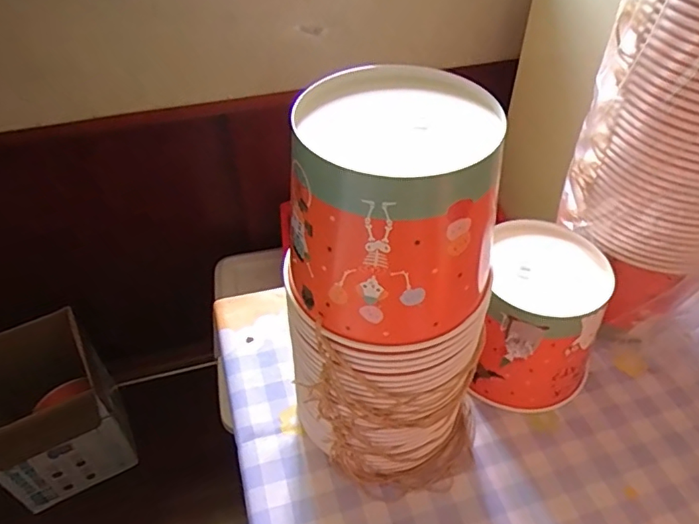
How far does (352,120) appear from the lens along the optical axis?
36.8cm

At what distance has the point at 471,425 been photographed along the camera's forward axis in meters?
0.54

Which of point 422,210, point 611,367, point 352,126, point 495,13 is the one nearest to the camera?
point 422,210

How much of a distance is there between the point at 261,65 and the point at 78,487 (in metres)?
1.04

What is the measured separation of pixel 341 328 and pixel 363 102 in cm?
15.8

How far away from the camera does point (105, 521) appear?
4.513 ft

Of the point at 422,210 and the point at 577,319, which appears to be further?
the point at 577,319

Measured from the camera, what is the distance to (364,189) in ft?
0.98

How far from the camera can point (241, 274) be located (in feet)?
3.95

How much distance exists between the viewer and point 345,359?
1.285ft

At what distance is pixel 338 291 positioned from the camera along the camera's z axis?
352 mm

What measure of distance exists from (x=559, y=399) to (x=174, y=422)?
44.32 inches

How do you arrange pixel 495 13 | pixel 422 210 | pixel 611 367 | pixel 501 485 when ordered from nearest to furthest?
pixel 422 210
pixel 501 485
pixel 611 367
pixel 495 13

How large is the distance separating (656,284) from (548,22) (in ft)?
2.24

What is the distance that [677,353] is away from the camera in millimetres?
588

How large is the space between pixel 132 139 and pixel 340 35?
446mm

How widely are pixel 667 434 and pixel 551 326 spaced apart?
19.4 cm

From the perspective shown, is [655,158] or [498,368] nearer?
[655,158]

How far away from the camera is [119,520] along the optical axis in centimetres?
137.6

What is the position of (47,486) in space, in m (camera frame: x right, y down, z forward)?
(-0.646, 0.480, 1.140)

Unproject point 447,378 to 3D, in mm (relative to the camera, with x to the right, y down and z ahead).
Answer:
(77, 92, 421)

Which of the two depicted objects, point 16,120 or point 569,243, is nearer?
point 569,243

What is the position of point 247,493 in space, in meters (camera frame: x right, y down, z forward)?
(-0.095, 0.216, 0.496)
